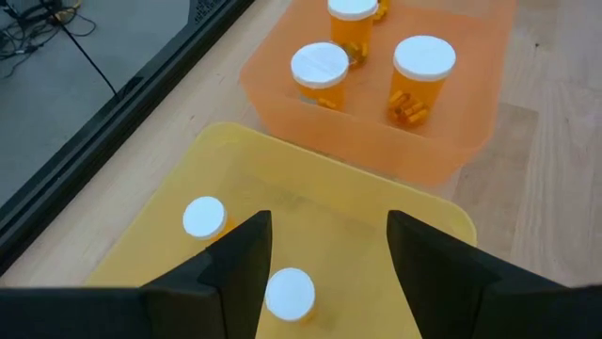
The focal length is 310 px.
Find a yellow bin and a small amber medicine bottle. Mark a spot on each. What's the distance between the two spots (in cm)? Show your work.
Yellow bin: pixel (329, 201), depth ≈ 24.7 cm
Small amber medicine bottle: pixel (425, 55), depth ≈ 23.0 cm
Difference across the image ≈ 13.3 cm
Depth difference = 24.7 - 23.0 = 1.7 cm
Distance = √(difference across the image² + depth difference²) = √(13.3² + 1.7²) = 13.4 cm
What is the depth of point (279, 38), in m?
0.268
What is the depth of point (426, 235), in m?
0.083
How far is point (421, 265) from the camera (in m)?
0.082
